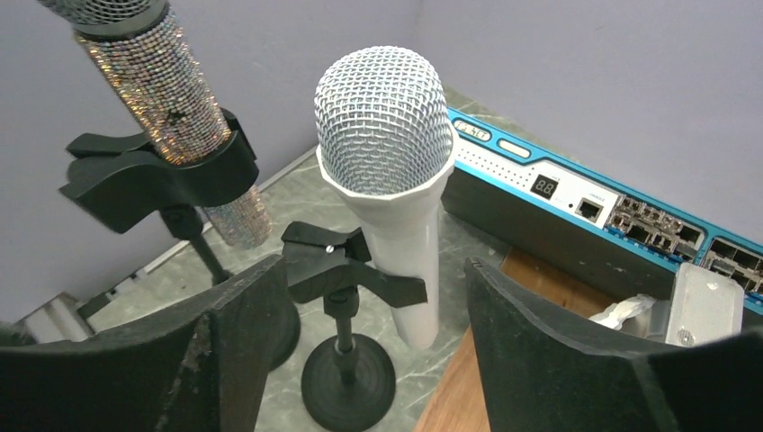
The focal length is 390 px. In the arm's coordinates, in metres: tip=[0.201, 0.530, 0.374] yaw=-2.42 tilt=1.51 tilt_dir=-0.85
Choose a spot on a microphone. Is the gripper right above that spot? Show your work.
Microphone: at (385, 153)
Spot straight below the gripper: (372, 417)
Offset right in the picture ~ 0.003 m
Offset up in the picture ~ 0.012 m
Picture right, in the arm's axes = (cos(yaw), sin(yaw)) = (cos(-2.42), sin(-2.42)) = (-0.751, -0.661)
Picture up, in the arm's axes = (-sin(yaw), cos(yaw)) = (0.661, -0.751)
Move = offset right * picture right + offset up * picture up = 0.003 * (-0.751, -0.661) + 0.012 * (0.661, -0.751) = (0.006, -0.011) m
Target = tip + move = (0.201, 0.530) + (0.006, -0.011) = (0.207, 0.519) m
Distance to move = sqrt(0.006**2 + (-0.011)**2) = 0.013 m
Lined up (within 0.02 m)? 0.013 < 0.02, so yes
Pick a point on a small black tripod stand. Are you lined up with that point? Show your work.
Small black tripod stand: at (310, 254)
Spot straight below the gripper: (372, 417)
Offset right in the picture ~ -0.034 m
Offset up in the picture ~ 0.031 m
Picture right, in the arm's axes = (cos(yaw), sin(yaw)) = (cos(-2.42), sin(-2.42)) = (-0.751, -0.661)
Picture up, in the arm's axes = (-sin(yaw), cos(yaw)) = (0.661, -0.751)
Move = offset right * picture right + offset up * picture up = -0.034 * (-0.751, -0.661) + 0.031 * (0.661, -0.751) = (0.046, -0.001) m
Target = tip + move = (0.201, 0.530) + (0.046, -0.001) = (0.247, 0.529) m
Distance to move = sqrt(0.046**2 + (-0.001)**2) = 0.046 m
Lined up (within 0.02 m)? 0.046 >= 0.02, so no
